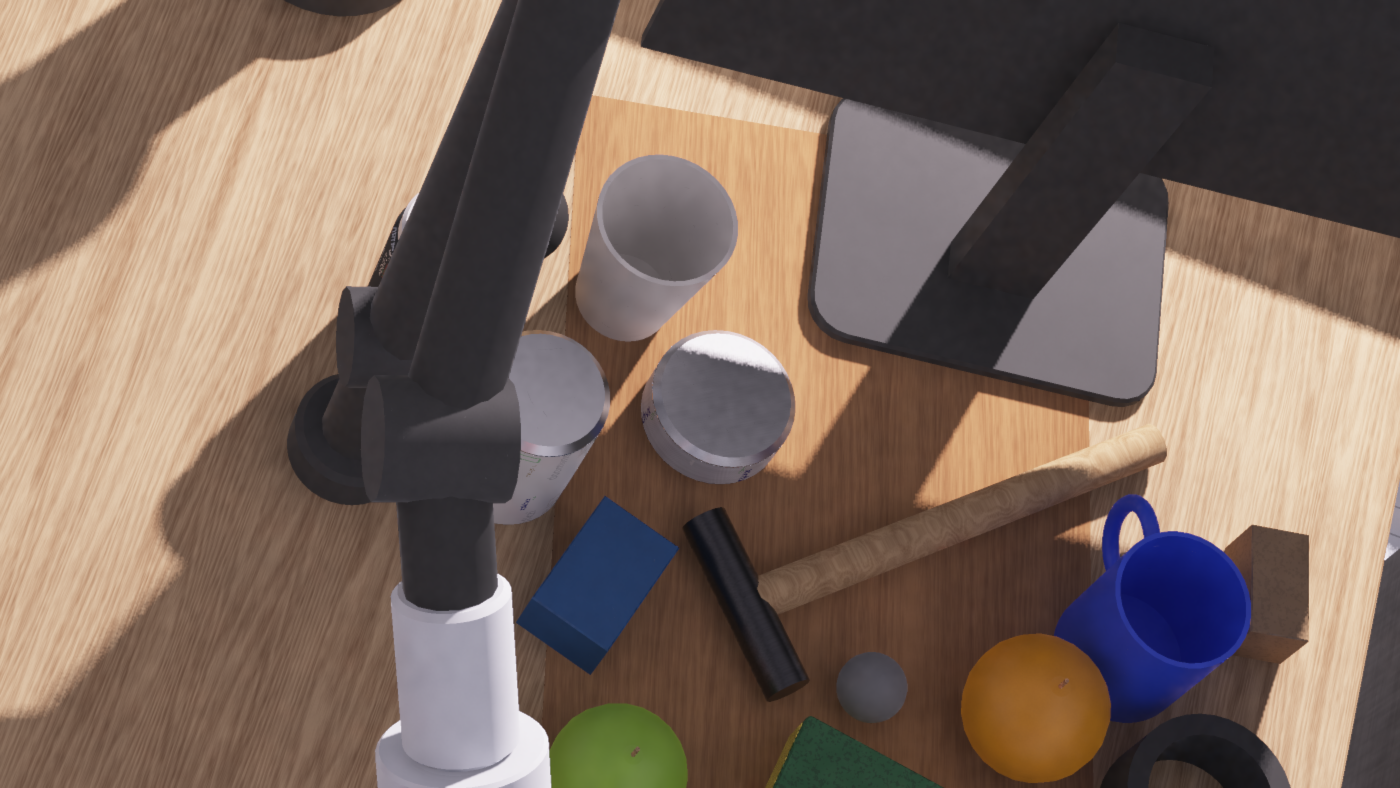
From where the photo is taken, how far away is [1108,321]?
2.069m

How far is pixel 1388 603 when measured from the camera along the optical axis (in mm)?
2549

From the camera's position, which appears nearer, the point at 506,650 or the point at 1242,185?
the point at 506,650

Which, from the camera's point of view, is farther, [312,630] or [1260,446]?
[1260,446]

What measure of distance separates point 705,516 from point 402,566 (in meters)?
0.507

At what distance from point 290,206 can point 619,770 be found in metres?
0.395

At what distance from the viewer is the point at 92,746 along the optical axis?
5.926ft

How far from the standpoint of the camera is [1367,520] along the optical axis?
2.075 m

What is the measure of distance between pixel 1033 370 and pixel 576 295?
0.280 m

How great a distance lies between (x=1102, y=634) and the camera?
1.915 metres

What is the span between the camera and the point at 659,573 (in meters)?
1.888

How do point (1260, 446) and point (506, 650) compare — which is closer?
point (506, 650)

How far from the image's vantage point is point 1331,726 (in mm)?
2011

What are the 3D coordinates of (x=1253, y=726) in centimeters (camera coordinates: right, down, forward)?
(32.3, 19.4, 199.7)

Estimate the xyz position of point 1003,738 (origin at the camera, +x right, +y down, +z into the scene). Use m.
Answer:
(0.167, 0.190, 1.887)

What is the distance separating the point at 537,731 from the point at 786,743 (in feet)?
1.444

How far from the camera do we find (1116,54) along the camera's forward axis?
5.956 feet
